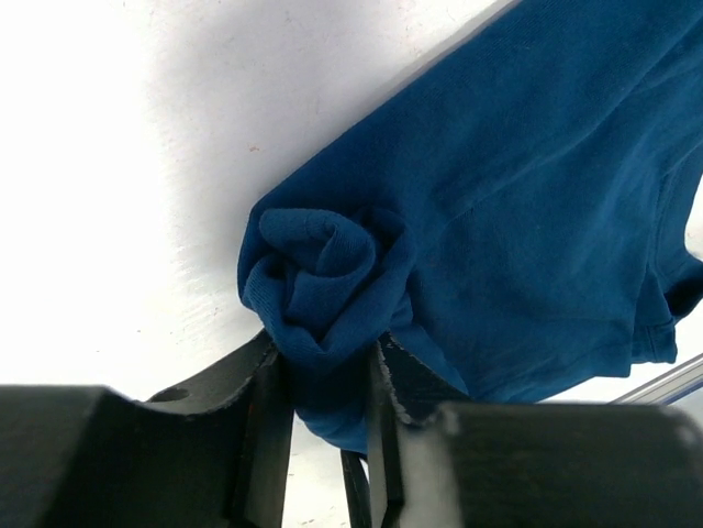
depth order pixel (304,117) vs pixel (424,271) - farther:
Pixel (424,271).
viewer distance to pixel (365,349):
12.0 cm.
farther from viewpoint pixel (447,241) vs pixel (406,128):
Pixel (447,241).
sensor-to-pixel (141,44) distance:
9.9 cm.
